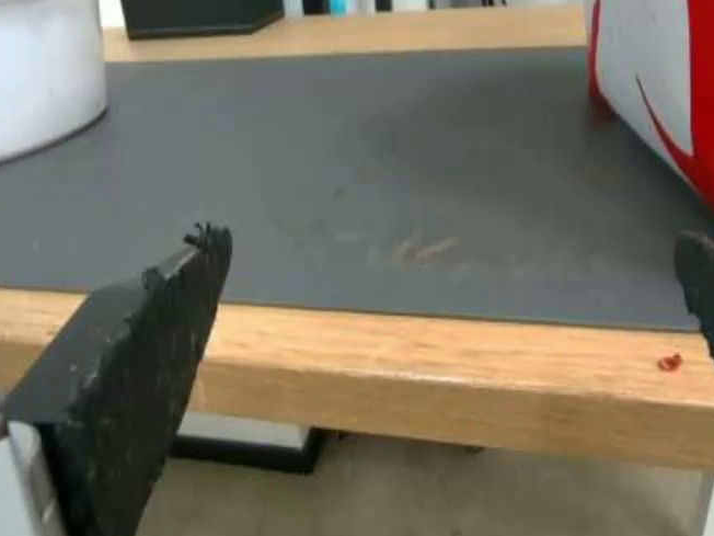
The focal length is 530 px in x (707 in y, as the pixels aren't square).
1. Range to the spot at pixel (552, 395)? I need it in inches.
7.0in
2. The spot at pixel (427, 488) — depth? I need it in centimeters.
119.5cm
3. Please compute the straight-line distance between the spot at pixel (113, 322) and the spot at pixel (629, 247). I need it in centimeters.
21.5cm
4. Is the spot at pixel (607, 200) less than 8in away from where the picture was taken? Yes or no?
No
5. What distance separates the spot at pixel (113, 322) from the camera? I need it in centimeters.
9.4cm
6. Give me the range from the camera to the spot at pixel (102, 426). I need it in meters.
0.084m
